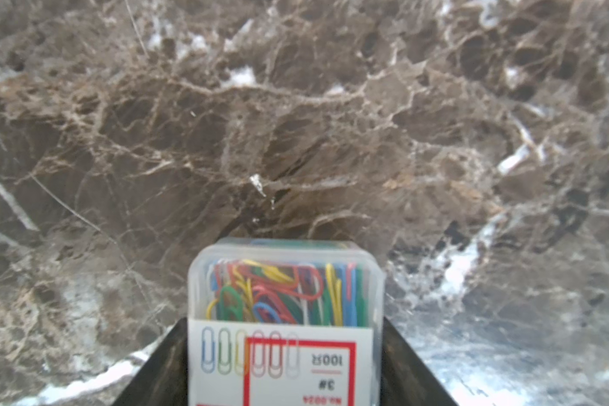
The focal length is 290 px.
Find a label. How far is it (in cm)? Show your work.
Location: (269, 375)
Endpoints: (189, 374), (372, 374)
Apparent size = 372 - 189 = 183 px
Real size ≈ 4.7 cm
Depth = focal length × real size / apparent size = 290 × 4.7 / 183 = 7.4 cm
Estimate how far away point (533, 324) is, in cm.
9.5
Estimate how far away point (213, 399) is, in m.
0.074
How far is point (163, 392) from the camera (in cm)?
7.0
